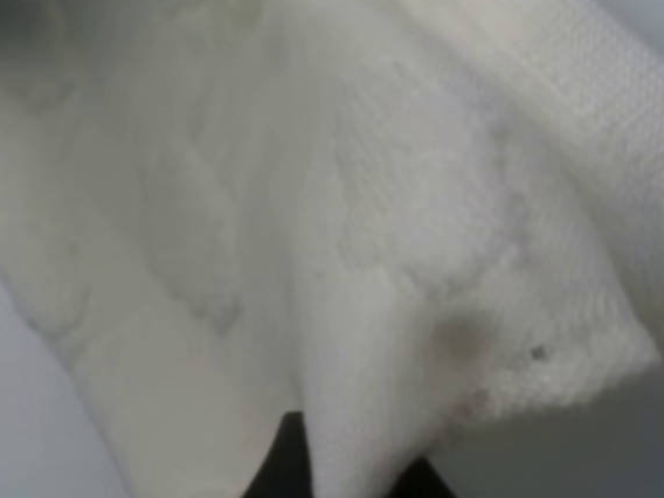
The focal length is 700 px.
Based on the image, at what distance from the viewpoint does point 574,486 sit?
16.6cm

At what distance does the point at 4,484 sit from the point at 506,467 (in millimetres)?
164

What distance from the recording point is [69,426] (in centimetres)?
21.9

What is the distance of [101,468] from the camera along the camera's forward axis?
215 millimetres

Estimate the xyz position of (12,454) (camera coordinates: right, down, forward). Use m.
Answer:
(-0.104, 0.067, 0.229)

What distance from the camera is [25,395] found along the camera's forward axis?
0.225m

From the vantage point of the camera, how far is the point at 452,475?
0.574 feet

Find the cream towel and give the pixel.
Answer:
(387, 268)

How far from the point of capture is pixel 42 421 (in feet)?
0.732

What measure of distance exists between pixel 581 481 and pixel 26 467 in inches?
6.66

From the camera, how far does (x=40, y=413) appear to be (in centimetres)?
22.3

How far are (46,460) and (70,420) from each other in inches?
0.69

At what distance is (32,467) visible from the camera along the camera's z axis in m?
0.226

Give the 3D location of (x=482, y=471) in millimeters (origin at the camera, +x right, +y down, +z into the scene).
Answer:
(36, 54, 172)
